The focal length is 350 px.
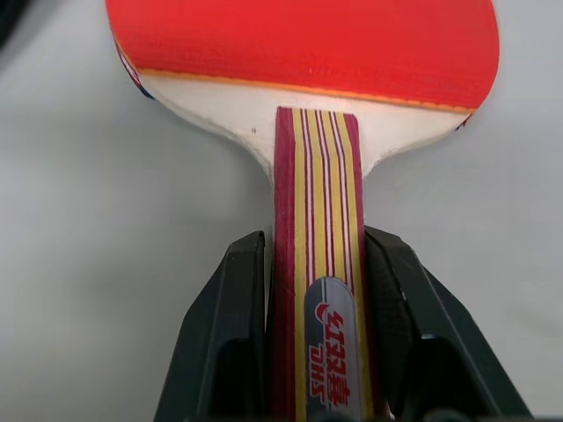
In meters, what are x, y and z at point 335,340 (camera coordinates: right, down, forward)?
(0.012, 0.027, 0.072)

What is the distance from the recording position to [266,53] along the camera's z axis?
0.11 m

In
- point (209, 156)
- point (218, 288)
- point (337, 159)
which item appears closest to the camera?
point (218, 288)

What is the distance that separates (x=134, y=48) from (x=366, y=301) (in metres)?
0.10

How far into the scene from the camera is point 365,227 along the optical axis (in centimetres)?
9.0

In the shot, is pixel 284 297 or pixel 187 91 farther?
pixel 187 91

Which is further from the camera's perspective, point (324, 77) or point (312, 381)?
point (324, 77)

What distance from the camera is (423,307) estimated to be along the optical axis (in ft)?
0.20

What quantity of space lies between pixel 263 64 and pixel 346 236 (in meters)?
0.06

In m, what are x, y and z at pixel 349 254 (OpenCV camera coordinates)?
(0.016, 0.010, 0.082)

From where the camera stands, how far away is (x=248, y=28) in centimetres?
11.2

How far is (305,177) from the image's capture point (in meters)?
0.09

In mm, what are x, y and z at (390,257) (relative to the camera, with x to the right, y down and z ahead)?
(23, 10, 74)

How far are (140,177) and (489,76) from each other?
0.13 metres

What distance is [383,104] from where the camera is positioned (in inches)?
4.41

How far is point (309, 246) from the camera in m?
0.08

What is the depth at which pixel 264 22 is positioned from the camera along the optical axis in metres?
0.11

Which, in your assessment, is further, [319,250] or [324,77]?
[324,77]

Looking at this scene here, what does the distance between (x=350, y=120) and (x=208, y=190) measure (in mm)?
53

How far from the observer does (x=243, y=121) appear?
102 mm

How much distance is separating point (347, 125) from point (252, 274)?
56 millimetres

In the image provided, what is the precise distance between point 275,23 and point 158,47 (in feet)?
0.13

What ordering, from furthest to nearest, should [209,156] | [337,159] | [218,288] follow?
[209,156], [337,159], [218,288]
